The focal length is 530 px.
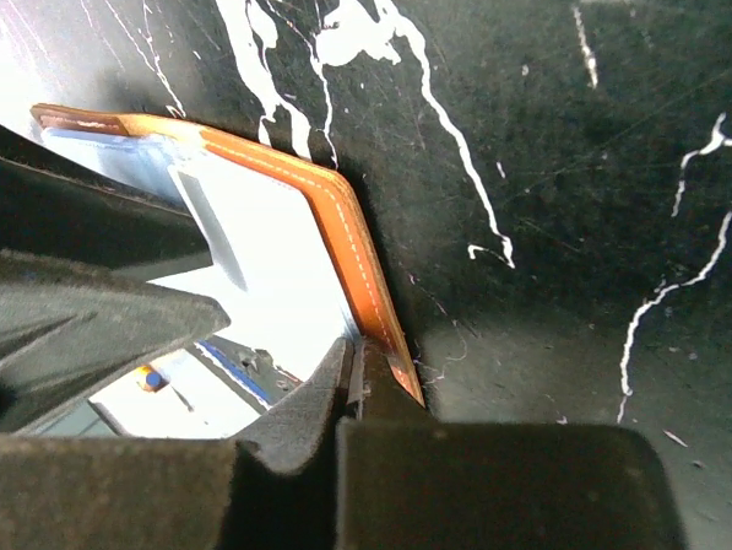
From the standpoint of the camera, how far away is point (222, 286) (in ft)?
0.651

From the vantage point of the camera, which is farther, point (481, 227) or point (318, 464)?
point (481, 227)

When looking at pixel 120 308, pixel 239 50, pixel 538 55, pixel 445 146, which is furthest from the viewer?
pixel 120 308

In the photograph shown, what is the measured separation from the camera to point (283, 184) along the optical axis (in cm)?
12.1

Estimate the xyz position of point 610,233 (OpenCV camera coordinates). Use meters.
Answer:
(0.035, -0.006, 0.076)

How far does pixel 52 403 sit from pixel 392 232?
0.368 feet

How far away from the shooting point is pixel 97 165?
198mm

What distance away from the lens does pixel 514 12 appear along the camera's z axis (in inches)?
2.55

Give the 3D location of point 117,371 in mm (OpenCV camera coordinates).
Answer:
(-71, 28, 153)

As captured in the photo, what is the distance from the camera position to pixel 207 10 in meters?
0.110

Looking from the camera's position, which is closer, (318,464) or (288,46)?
(318,464)

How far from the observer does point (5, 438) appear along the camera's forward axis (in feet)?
0.113

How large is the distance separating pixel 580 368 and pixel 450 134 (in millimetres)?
51

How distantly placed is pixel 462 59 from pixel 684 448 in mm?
78

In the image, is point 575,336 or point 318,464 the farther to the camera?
point 575,336

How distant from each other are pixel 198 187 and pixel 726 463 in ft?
0.460

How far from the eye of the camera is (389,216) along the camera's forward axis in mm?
112

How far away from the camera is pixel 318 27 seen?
0.090 metres

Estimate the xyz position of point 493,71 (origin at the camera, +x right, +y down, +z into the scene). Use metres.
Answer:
(0.017, -0.028, 0.072)

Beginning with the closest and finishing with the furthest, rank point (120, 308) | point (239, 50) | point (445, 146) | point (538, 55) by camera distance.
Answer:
point (538, 55) < point (445, 146) < point (239, 50) < point (120, 308)

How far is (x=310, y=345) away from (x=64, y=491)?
146 mm

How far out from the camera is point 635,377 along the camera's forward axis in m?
0.091

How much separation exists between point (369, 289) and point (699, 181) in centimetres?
7.8
